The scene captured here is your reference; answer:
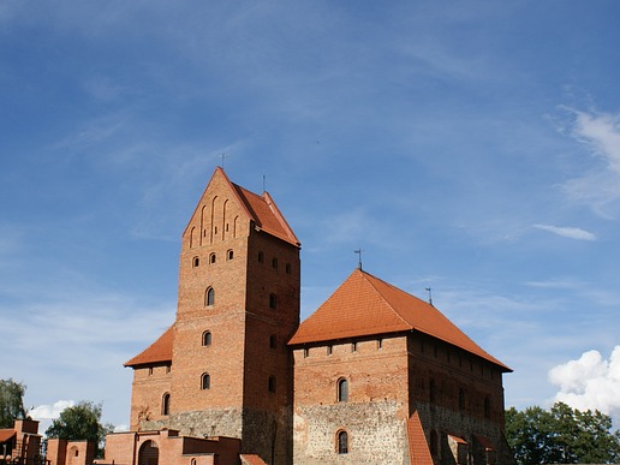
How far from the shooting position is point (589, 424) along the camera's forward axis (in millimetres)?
58452

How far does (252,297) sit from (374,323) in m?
5.67

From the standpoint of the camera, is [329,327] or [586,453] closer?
[329,327]

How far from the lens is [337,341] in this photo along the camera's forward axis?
37.2 m

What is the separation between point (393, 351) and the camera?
3546cm

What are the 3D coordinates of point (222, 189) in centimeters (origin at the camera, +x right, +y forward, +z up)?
(-424, 4025, 210)

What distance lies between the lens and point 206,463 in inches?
1279

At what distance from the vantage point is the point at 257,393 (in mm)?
36568

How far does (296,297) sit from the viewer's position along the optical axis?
40.9m

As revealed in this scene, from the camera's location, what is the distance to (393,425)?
113 feet

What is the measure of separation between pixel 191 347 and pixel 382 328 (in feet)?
29.5

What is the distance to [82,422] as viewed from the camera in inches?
2318

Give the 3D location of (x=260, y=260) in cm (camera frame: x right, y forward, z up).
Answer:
(-235, 3895, -131)

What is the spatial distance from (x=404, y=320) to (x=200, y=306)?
964cm

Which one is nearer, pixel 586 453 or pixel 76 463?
pixel 76 463

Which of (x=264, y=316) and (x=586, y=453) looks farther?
(x=586, y=453)

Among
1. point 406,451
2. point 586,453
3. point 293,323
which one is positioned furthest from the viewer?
point 586,453

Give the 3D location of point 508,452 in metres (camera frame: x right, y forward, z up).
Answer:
(10.22, 42.77, -11.31)

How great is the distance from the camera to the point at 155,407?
40.1 m

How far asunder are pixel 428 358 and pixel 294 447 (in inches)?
281

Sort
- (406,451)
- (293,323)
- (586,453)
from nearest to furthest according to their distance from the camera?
(406,451)
(293,323)
(586,453)

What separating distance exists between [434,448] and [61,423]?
33.3 meters

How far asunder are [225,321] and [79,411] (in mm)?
26574
